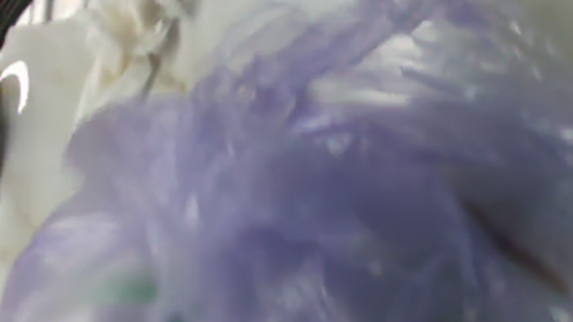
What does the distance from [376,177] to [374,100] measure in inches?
1.17

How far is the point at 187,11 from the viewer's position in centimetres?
48.1

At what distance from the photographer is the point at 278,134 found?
0.269m

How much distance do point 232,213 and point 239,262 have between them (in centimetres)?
1.6

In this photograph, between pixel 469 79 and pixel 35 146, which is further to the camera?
pixel 35 146

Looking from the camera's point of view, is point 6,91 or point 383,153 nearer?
point 383,153

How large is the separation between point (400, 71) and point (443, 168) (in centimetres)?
4.2

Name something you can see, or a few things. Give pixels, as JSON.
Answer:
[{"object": "purple film", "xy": [412, 211]}]

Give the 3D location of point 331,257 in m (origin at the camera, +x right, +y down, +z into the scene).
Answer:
(0.015, 0.031, 0.250)

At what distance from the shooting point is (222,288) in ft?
0.828

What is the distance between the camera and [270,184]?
25.8 cm

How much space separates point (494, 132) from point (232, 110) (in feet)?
0.310

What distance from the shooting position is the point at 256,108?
28.0 centimetres

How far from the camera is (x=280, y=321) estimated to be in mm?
246

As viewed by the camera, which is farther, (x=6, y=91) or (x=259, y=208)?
(x=6, y=91)

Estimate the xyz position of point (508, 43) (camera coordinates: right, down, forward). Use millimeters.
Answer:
(75, -40, 253)

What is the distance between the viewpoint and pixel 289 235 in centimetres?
25.2

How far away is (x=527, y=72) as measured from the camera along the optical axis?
25.4 cm
